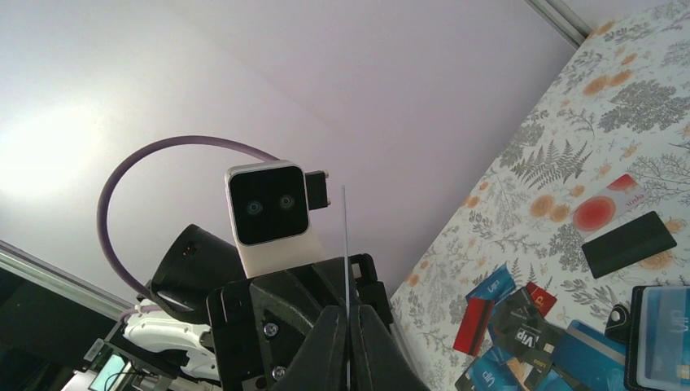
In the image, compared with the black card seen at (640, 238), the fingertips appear lower.
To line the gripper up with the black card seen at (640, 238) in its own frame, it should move 32 cm right and 13 cm down.
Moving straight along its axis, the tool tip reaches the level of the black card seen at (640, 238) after 27 cm.
